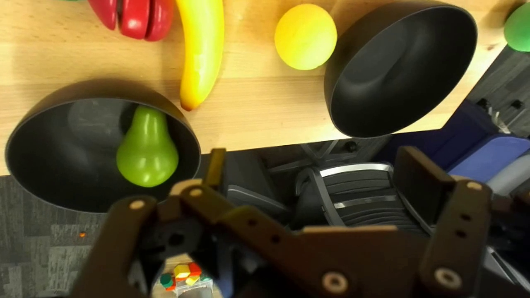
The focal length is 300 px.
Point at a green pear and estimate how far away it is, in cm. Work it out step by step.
Pixel: (146, 149)
Endpoints: (124, 137), (178, 162)
Apparent size = √((178 − 124)² + (162 − 137)²) = 60 px
True size ≈ 6.1 cm
Distance = focal length × true size / apparent size = 300 × 6.1 / 60 = 30.5 cm
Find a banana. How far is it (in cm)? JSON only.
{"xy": [203, 49], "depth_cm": 26.1}
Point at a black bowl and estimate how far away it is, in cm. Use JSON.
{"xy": [54, 169], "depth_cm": 31.4}
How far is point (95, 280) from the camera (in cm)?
7.5
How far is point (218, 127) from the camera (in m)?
0.37
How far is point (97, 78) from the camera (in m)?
0.30
